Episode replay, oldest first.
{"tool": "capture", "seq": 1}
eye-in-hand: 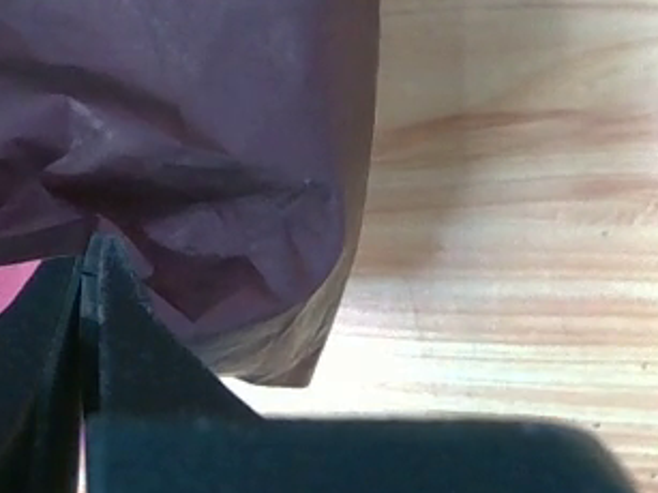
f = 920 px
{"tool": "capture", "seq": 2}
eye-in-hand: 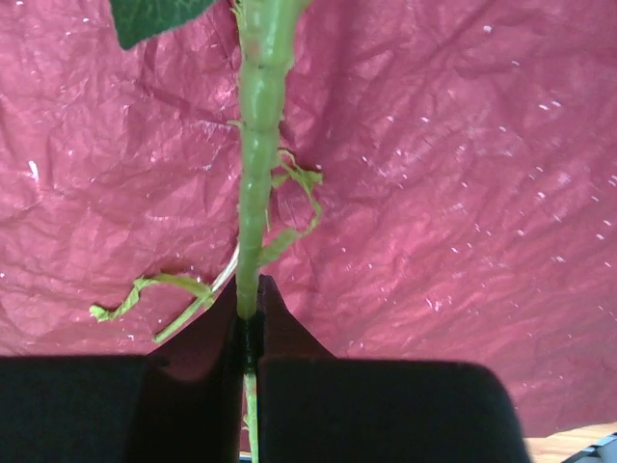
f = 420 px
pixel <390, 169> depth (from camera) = 0.16 metres
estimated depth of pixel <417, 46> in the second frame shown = 0.13 metres
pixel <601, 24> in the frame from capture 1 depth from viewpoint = 0.22 metres
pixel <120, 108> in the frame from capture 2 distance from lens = 0.14 metres
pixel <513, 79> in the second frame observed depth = 0.14 metres
